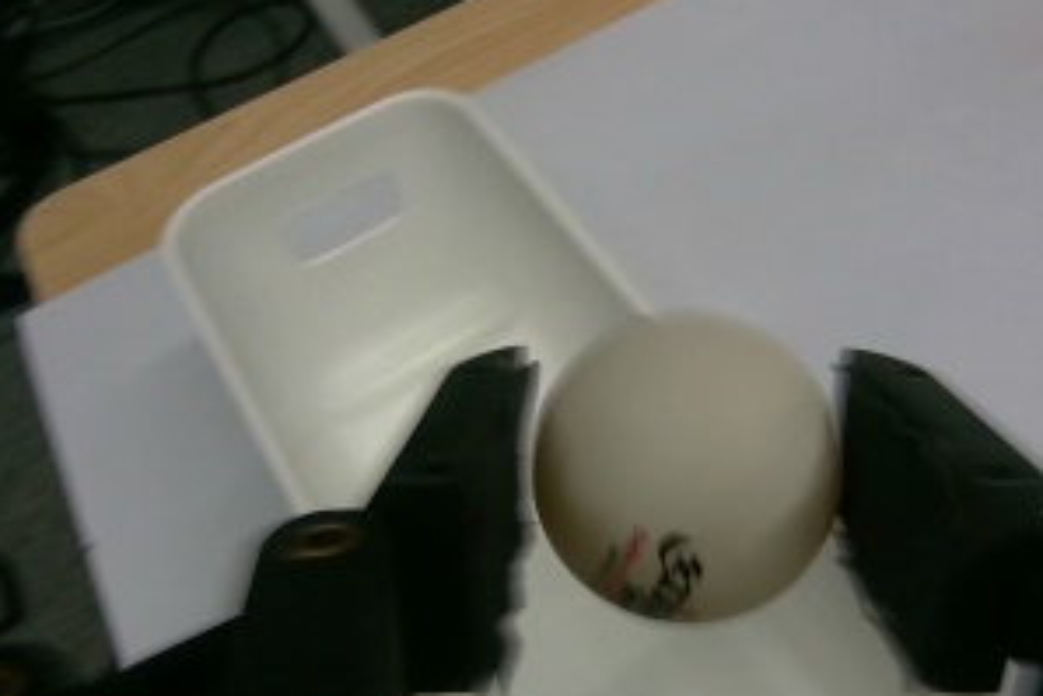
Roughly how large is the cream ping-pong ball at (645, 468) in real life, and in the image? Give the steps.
True size ≈ 3.7 cm
Edge pixels: (533, 468), (838, 468)
Size in the image = 838 - 533 = 305 px
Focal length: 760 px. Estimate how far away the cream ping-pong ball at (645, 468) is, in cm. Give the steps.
Distance from the camera = focal length × true size / size in the image = 760 × 3.7 / 305 = 9.2 cm
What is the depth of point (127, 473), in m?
0.28
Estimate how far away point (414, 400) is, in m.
0.29
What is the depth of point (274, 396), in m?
0.26
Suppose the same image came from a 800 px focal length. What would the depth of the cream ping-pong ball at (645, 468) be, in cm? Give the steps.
Distance from the camera = focal length × true size / size in the image = 800 × 3.7 / 305 = 9.7 cm
